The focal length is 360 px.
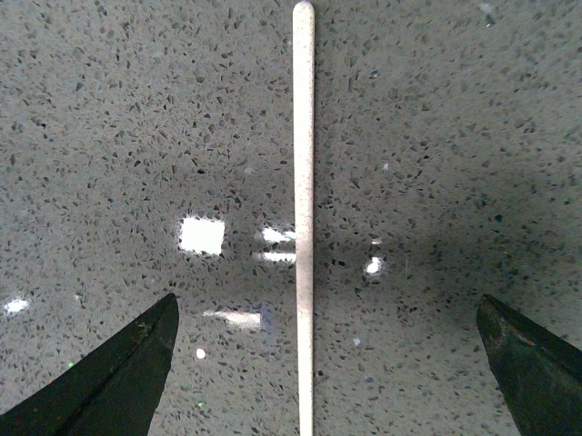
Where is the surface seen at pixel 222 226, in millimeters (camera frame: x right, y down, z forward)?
(-27, 2, 141)

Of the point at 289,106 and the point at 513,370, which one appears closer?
the point at 513,370

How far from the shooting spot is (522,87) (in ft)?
0.40

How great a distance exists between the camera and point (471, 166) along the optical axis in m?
0.13

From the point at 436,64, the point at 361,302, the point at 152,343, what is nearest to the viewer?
the point at 152,343

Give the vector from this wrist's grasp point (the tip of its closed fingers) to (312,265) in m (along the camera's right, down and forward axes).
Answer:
(0.000, -0.006, 0.037)

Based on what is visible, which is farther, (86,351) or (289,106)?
(86,351)

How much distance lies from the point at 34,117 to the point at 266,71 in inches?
3.63

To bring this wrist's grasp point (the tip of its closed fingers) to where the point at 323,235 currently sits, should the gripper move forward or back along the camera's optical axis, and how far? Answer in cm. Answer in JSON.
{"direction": "forward", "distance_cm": 3.7}

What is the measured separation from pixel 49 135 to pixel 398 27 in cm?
13.5

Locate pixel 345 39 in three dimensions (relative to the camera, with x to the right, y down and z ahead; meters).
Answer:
(0.018, -0.062, 0.122)

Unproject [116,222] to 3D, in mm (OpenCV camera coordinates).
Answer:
(-70, 0, 144)

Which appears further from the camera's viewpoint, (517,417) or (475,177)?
(475,177)

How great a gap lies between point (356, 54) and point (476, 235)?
78 millimetres

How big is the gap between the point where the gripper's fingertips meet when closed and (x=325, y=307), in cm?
4.5

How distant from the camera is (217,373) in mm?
155

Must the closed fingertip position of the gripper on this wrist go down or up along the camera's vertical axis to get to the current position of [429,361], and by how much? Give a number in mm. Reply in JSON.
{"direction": "down", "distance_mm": 33}

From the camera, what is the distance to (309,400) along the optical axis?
15.0 cm

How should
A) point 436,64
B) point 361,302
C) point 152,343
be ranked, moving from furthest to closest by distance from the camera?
point 361,302 > point 436,64 > point 152,343

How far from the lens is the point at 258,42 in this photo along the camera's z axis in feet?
0.41

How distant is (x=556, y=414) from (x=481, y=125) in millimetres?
89

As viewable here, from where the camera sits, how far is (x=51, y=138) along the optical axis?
0.457ft

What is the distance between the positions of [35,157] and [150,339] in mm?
106

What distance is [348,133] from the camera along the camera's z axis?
129mm

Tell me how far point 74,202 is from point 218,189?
0.06 m

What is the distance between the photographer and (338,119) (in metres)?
0.13

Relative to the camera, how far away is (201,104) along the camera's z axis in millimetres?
131
